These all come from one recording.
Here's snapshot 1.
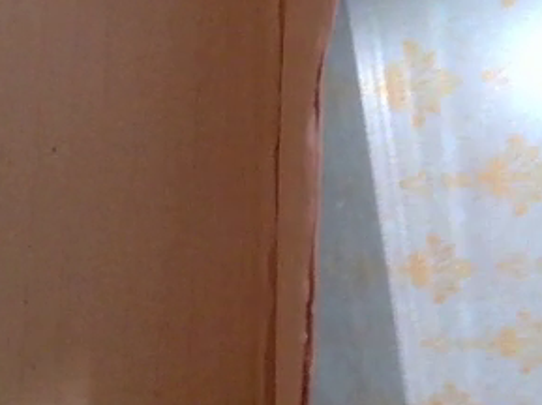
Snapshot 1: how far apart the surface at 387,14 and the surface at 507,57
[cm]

Estimated: 8.0 cm.

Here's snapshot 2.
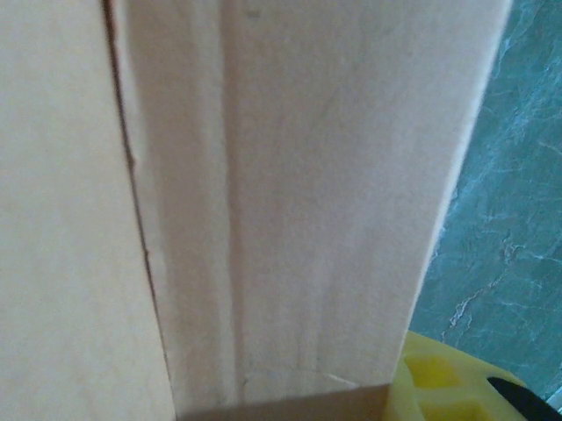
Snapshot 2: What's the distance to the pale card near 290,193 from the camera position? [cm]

4.4 cm.

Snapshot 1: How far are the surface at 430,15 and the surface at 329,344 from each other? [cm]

roughly 21.4 cm

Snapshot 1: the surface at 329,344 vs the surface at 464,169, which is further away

My answer is the surface at 464,169.

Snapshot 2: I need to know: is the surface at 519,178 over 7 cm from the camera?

Yes.

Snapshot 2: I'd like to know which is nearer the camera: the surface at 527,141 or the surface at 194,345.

Should be the surface at 194,345.

